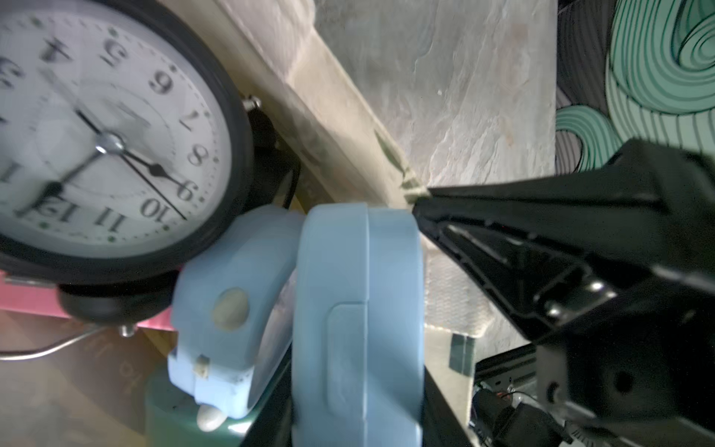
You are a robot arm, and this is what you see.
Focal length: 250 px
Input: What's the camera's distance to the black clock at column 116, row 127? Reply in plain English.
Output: The camera is 8.2 cm from the black clock at column 116, row 127.
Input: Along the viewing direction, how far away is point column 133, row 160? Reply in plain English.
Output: It's roughly 8.5 cm from the lens.
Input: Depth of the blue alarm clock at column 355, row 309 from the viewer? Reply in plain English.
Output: The camera is 7.2 cm from the blue alarm clock at column 355, row 309.
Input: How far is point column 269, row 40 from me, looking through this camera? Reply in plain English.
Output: It's 10.3 cm away.
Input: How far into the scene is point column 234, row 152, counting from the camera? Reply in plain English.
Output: It's about 9.8 cm away.
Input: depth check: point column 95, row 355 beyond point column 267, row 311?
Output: Yes
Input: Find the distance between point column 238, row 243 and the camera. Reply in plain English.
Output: I'd estimate 10.9 cm.
